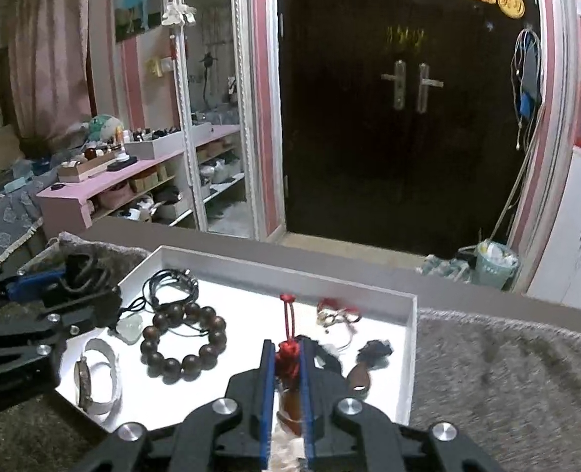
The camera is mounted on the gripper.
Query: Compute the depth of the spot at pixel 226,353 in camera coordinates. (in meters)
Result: 0.285 meters
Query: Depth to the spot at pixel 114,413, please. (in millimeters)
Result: 213 millimeters
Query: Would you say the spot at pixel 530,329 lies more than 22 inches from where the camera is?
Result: Nope
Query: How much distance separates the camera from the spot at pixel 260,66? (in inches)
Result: 56.5 inches
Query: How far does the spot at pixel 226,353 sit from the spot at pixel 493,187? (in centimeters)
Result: 173.0 centimeters
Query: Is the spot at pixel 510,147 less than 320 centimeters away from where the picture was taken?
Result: Yep
